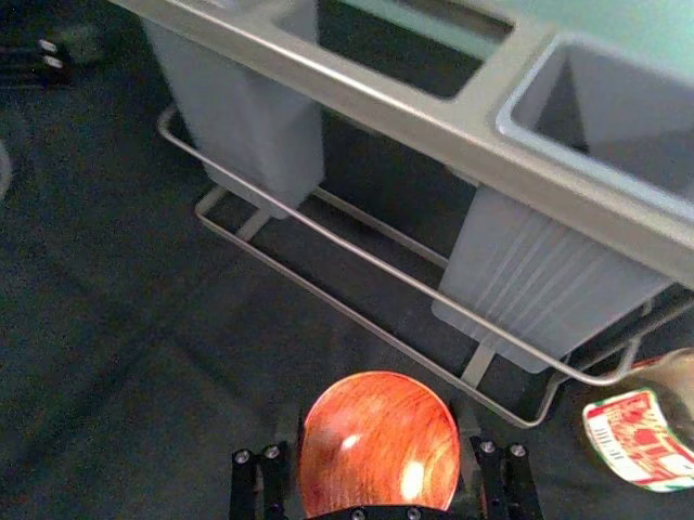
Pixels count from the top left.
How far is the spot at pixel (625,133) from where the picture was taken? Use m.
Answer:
0.133 meters
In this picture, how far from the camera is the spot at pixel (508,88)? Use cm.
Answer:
11.4 centimeters
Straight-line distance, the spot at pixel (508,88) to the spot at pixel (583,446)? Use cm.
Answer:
19.0 centimeters
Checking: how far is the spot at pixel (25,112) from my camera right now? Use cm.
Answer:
33.6 centimeters
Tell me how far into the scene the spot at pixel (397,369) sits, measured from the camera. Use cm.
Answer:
24.0 centimeters
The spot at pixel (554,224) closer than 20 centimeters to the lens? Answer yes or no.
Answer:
Yes
